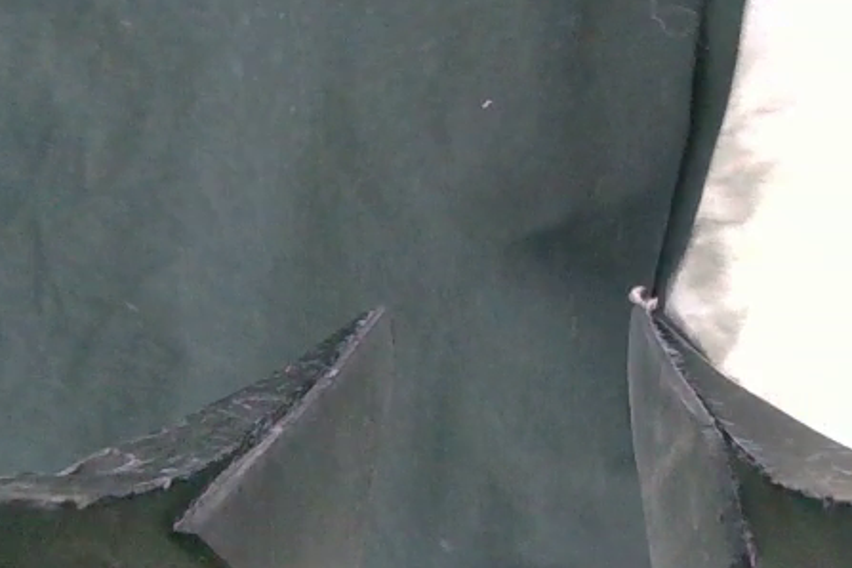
left or right of the jaws: the dark cloth at pixel (275,67)
left
What is the distance between the camera and the dark cloth at pixel (275,67)?
roughly 21.6 centimeters
